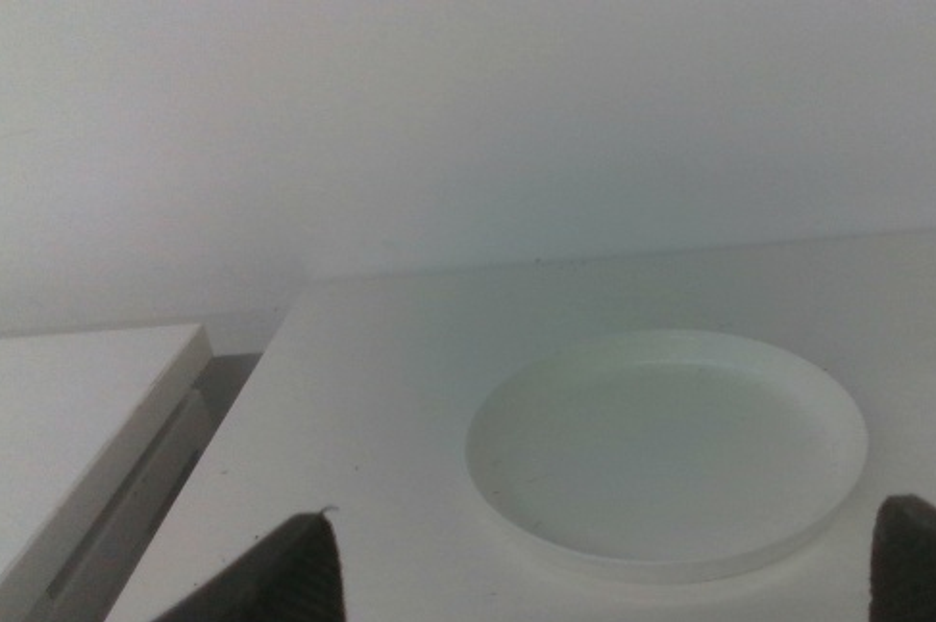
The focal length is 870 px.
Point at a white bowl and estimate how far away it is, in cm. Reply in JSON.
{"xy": [665, 452], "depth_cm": 41.1}
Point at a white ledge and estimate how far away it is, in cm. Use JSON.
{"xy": [60, 415], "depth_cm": 48.8}
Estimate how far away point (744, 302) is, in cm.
54.8
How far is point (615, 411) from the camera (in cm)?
44.6
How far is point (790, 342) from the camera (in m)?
0.499
